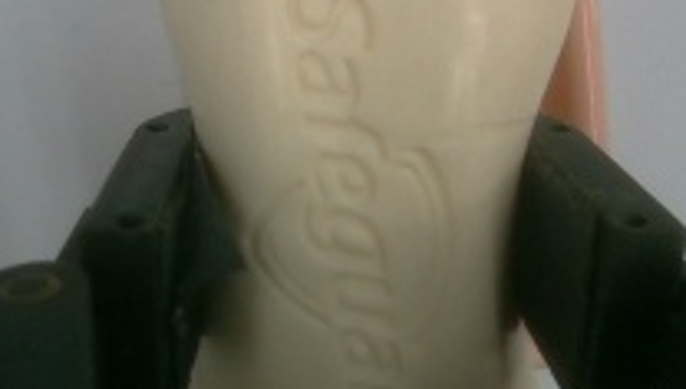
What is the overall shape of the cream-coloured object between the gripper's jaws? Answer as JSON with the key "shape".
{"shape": "narrower toward the middle, with curved sides"}
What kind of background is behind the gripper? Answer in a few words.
A plain, pale grey background
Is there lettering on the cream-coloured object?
Yes, there is lettering on it.
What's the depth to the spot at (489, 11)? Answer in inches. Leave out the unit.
3.1
